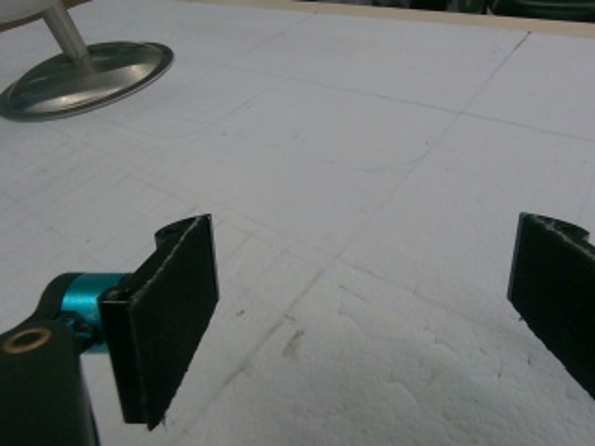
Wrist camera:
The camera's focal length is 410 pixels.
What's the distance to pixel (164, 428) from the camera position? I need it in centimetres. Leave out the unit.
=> 13
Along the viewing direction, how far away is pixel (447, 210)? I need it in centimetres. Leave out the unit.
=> 17
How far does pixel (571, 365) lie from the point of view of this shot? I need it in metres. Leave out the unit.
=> 0.08
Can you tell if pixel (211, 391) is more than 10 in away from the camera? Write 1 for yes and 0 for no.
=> 0
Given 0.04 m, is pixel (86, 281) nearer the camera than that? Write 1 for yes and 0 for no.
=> 0
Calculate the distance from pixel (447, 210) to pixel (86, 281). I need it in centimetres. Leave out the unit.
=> 14
